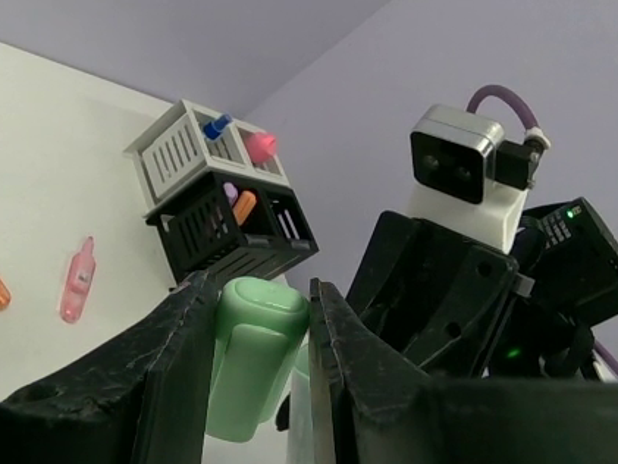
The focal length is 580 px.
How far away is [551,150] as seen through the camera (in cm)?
82.8

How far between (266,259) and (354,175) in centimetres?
28.7

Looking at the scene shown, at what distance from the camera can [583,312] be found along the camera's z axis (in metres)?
0.347

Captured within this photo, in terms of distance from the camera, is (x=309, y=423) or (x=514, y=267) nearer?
(x=309, y=423)

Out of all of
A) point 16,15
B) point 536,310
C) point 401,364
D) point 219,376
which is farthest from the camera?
point 16,15

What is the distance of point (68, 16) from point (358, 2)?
0.462 meters

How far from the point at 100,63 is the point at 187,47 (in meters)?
0.133

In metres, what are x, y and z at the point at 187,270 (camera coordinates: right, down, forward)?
(-0.158, 0.050, 0.743)

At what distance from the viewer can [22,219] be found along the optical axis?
0.604m

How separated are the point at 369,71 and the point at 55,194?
22.26 inches

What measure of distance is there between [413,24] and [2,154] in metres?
0.659

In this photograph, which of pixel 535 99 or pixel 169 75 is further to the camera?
pixel 169 75

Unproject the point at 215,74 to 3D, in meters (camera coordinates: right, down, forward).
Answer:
(-0.159, -0.266, 0.964)

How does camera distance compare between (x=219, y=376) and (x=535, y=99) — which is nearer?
(x=219, y=376)

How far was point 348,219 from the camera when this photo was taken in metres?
0.989

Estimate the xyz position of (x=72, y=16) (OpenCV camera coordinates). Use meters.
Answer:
(-0.309, -0.281, 0.734)

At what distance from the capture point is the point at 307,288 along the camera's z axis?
3.349 ft

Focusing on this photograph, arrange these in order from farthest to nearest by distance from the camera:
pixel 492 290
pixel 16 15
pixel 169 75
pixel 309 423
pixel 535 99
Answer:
pixel 169 75 > pixel 535 99 > pixel 16 15 > pixel 492 290 > pixel 309 423

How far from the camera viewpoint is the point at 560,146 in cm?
82.3

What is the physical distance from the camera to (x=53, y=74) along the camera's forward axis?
76.4 centimetres

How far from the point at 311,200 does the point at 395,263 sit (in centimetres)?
74.1

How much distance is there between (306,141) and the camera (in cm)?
104.4

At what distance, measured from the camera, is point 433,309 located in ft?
0.972
